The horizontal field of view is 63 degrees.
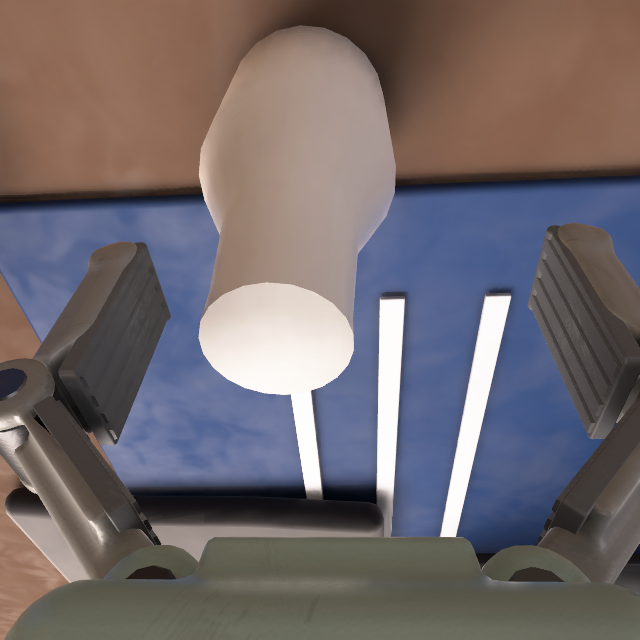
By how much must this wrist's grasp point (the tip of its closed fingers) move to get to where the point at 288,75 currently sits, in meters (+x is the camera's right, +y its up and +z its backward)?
(-0.015, 0.055, -0.008)

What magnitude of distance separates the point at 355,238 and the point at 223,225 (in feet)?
0.106

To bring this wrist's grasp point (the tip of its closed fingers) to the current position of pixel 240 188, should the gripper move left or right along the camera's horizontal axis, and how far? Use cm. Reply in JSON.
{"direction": "left", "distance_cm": 2.6}

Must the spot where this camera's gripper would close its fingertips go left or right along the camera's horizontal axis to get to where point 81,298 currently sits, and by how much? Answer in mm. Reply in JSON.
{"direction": "left", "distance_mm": 58}

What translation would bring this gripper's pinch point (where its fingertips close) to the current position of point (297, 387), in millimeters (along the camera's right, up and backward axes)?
(-11, -28, 18)

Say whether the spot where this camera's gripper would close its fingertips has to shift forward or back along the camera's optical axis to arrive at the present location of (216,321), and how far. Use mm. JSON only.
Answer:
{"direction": "back", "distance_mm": 31}

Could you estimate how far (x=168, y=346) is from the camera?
0.283 metres

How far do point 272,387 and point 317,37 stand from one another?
12.4 cm

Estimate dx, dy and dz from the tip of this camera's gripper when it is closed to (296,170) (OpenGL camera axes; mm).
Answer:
(-12, 24, 9)

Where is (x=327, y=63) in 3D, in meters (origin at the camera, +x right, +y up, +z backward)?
(0.002, 0.077, -0.157)

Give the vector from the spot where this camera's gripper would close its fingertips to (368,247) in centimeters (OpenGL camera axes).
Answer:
(1.6, 2.0, -10.1)

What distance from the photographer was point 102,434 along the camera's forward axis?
0.111 m

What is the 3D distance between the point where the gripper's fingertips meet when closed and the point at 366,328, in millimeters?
137

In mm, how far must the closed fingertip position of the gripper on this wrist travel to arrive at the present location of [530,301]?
49

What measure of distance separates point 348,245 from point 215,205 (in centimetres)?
4.3

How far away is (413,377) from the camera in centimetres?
29.4

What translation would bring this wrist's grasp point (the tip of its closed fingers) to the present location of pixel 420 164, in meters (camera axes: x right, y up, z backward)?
(0.036, 0.052, -0.083)

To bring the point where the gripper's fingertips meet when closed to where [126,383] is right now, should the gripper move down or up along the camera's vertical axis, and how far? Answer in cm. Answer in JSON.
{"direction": "down", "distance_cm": 2.7}

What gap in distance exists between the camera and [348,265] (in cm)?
11.6

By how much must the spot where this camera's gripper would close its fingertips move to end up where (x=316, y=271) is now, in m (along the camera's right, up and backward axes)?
(-0.007, -0.003, 0.032)
